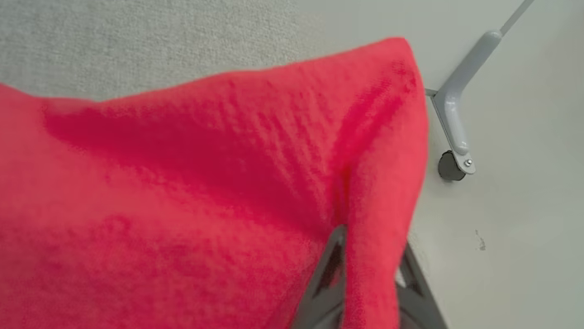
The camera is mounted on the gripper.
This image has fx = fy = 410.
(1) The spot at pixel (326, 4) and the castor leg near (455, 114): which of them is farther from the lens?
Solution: the castor leg near (455, 114)
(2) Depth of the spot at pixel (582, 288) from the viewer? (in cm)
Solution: about 74.7 cm
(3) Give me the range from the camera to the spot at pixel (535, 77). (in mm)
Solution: about 1231 mm
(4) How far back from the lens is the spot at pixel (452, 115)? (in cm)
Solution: about 86.0 cm
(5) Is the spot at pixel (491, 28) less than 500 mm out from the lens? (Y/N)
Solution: N
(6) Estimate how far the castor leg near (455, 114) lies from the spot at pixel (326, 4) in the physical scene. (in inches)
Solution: about 15.0 in
